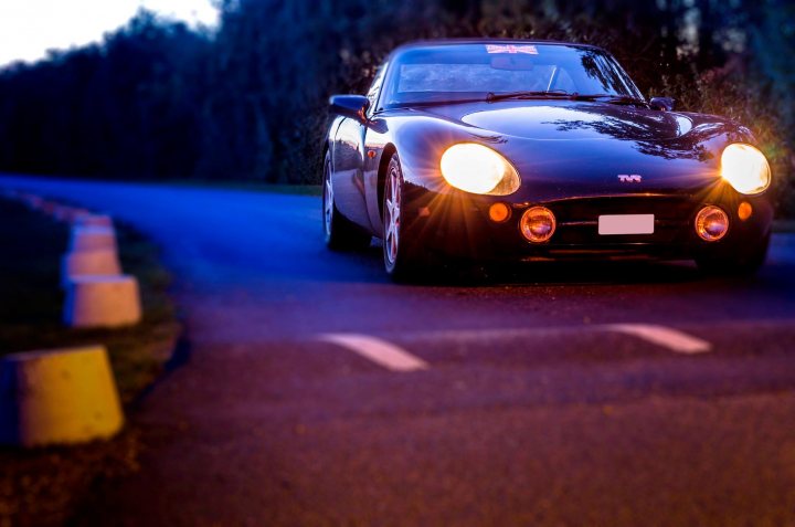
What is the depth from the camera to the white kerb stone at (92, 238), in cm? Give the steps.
Opposite edges: (69, 239), (116, 237)
Physical span parallel to the image plane ≈ 26.0 cm
Apparent span = √((116 - 69)² + (239 - 237)²) = 47 px
Focal length ≈ 1360 px
Depth = focal length × physical span / apparent span = 1360 × 26.0 / 47 = 752.3 cm
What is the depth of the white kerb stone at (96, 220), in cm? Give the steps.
Opposite edges: (74, 219), (113, 223)
Physical span parallel to the image plane ≈ 26.4 cm
Apparent span = √((113 - 74)² + (223 - 219)²) = 39 px
Depth = focal length × physical span / apparent span = 1360 × 26.4 / 39 = 920.6 cm
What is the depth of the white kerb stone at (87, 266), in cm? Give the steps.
Opposite edges: (60, 268), (118, 258)
Physical span parallel to the image plane ≈ 32.2 cm
Apparent span = √((118 - 60)² + (268 - 258)²) = 59 px
Depth = focal length × physical span / apparent span = 1360 × 32.2 / 59 = 742.2 cm
